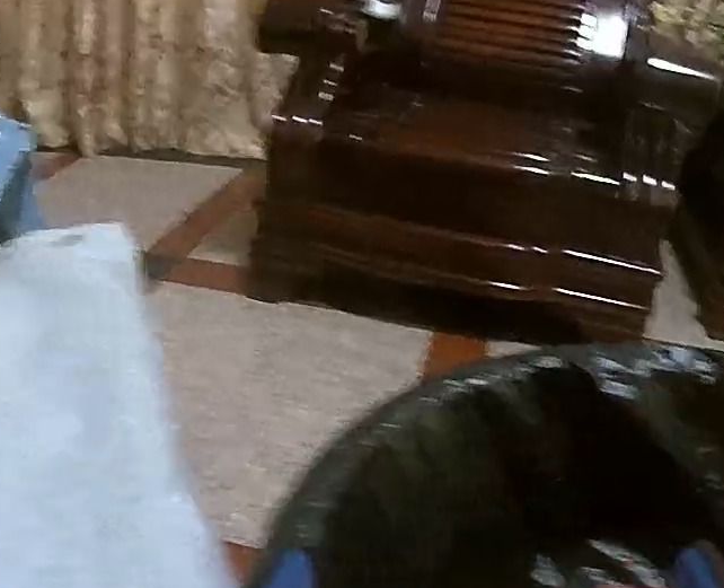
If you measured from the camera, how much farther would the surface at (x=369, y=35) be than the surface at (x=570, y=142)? 0.28 m
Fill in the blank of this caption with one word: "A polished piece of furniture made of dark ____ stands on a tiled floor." wood
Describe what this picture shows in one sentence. A glossy dark wooden seat stands on a tiled floor near patterned curtains, with a shiny black plastic-like object and a pale white-blue object in the foreground.
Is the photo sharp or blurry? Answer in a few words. Somewhat blurry
